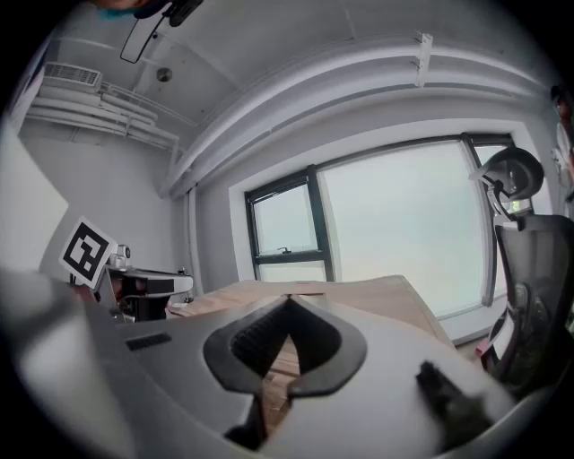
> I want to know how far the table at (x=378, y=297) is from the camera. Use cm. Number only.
54.3
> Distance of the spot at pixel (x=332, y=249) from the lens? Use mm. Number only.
1251
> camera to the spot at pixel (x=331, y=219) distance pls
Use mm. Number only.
1299
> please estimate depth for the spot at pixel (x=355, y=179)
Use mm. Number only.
1185
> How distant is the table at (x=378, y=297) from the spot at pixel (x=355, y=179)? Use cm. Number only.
104.8
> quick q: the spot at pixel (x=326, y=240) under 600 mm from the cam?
nope
